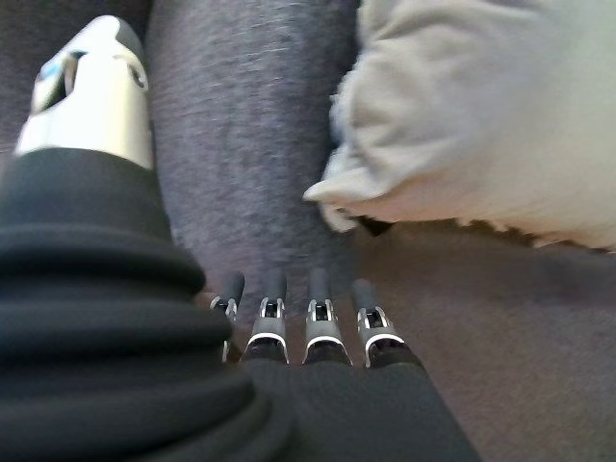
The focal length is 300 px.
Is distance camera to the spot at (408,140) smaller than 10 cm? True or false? false
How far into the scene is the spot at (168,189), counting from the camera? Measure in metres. 0.419 m
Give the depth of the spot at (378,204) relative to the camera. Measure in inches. 9.9 in
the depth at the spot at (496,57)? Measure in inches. 8.4 in
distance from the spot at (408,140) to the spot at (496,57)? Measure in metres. 0.076 m
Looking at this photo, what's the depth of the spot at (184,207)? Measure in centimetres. 38.0 cm
